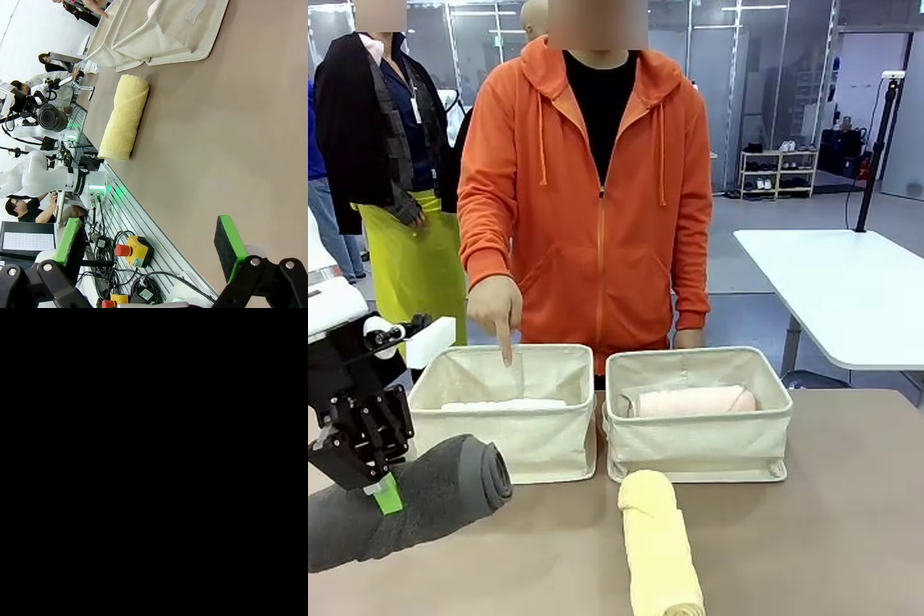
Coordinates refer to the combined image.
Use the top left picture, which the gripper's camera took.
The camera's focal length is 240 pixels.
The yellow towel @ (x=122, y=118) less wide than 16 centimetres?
Yes
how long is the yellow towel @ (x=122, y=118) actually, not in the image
21.1 centimetres
